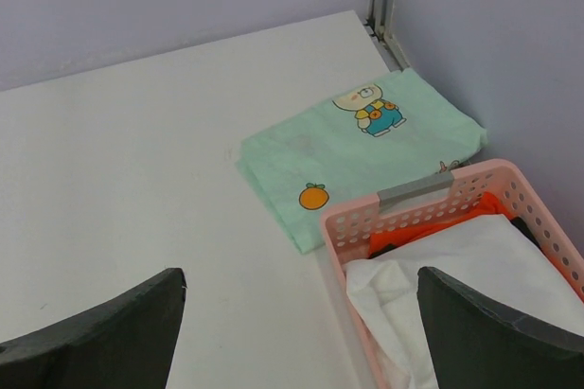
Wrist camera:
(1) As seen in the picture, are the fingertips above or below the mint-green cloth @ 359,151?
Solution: below
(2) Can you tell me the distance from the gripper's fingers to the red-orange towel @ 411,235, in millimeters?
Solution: 321 millimeters
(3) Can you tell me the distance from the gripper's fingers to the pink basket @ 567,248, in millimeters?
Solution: 334 millimeters
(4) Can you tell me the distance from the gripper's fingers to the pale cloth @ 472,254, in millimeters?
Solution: 287 millimeters
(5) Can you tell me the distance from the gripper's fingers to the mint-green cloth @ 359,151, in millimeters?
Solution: 395 millimeters
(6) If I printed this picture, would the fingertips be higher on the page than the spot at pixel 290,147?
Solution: no
